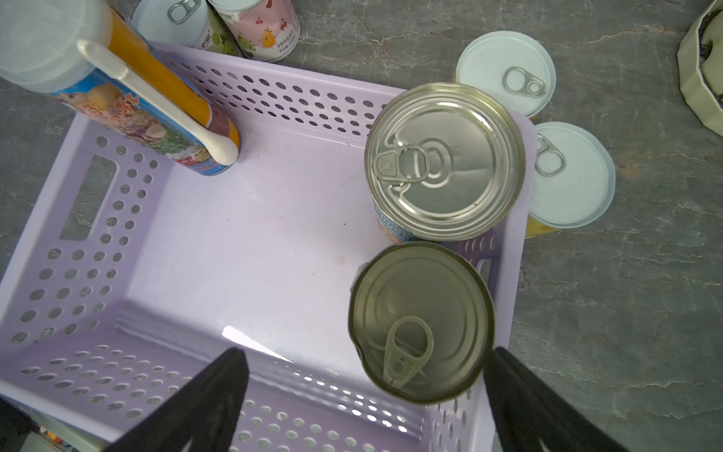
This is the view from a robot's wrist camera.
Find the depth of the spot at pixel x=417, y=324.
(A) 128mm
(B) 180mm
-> (A)
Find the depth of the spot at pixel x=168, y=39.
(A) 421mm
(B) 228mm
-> (B)
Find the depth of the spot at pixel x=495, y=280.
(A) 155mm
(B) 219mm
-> (A)
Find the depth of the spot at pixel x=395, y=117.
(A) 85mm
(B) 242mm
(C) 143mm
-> (C)
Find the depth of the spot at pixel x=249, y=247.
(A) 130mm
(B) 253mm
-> (B)
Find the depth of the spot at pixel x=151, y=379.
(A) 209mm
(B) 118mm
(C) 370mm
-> (A)
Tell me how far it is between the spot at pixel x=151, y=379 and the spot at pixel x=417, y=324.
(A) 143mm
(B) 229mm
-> (B)
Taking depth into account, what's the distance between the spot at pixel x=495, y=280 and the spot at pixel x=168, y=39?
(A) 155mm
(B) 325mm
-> (B)
